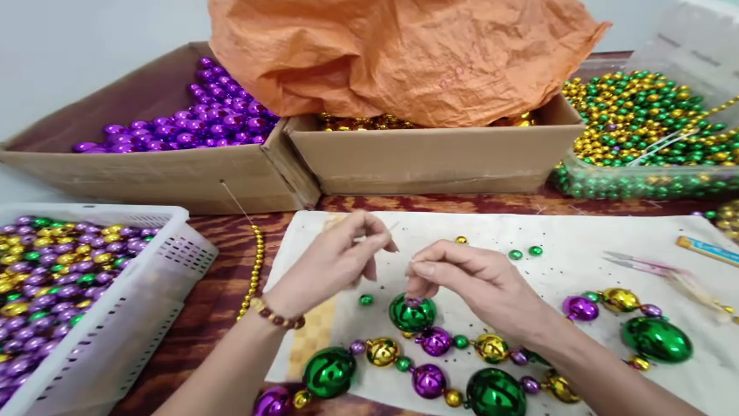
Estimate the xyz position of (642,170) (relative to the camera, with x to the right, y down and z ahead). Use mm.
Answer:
(484, -88, 432)

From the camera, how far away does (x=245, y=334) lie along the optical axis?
225 millimetres

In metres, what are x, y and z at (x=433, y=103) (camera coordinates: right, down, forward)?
(0.084, -0.181, 0.338)

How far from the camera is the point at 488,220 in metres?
0.458

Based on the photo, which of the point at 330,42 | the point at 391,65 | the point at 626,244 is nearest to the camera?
the point at 330,42

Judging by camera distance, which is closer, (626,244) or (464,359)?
(464,359)

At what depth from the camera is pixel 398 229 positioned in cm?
47.3

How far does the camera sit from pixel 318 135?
0.362 m

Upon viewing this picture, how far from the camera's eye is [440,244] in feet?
0.734

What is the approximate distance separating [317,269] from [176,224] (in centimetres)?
26.5

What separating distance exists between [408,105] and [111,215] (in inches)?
18.56

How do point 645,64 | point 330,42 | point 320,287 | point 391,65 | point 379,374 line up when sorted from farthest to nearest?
point 645,64 > point 379,374 > point 391,65 > point 330,42 > point 320,287

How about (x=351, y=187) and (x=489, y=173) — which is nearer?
(x=489, y=173)

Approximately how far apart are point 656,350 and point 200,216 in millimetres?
727

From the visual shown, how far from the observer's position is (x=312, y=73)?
36.7cm

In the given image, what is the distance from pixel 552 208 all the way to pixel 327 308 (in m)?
0.428

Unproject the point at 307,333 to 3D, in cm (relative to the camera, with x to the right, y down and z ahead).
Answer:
(-7.9, 22.0, 39.5)

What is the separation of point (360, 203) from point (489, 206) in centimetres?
24.0

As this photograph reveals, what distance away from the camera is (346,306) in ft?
1.326

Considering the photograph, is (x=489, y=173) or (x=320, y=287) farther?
(x=489, y=173)

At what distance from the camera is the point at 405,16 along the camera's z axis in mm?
276

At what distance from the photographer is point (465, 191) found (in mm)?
489

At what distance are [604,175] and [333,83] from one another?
45.9cm
